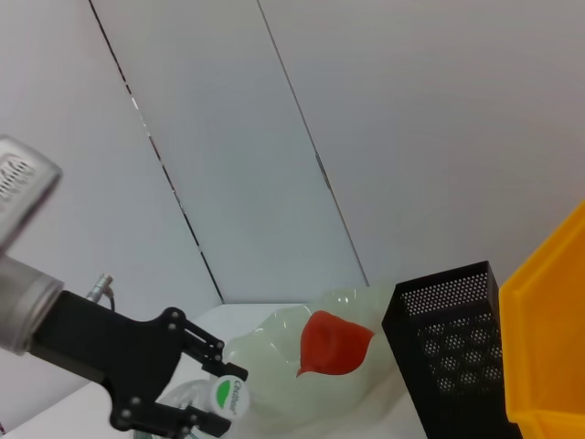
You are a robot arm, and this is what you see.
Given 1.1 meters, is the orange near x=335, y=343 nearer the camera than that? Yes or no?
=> yes
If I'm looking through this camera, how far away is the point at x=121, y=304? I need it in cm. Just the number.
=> 92.7
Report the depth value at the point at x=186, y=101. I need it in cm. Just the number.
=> 84.9
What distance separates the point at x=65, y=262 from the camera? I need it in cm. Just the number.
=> 88.1
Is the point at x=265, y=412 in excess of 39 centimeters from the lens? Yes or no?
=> yes
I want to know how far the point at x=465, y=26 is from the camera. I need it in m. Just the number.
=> 0.486
